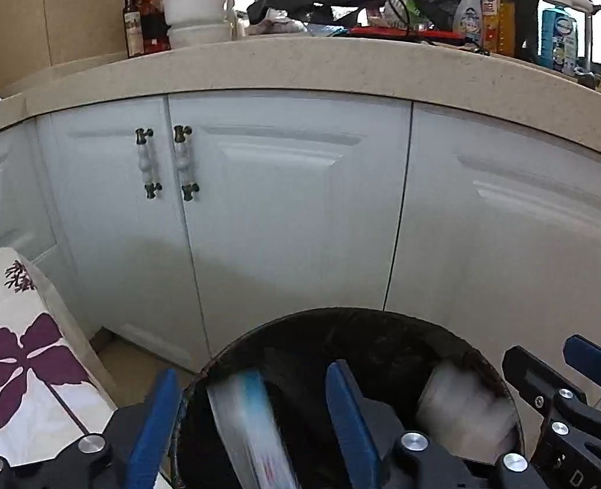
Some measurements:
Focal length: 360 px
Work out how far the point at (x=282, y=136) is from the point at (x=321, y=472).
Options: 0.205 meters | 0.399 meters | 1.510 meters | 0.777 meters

0.399 meters

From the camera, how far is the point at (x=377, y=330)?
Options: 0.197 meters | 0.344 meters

0.344 meters

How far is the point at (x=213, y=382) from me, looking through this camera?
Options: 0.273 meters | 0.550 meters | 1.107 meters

0.273 meters

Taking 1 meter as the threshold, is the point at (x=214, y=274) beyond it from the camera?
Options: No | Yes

No

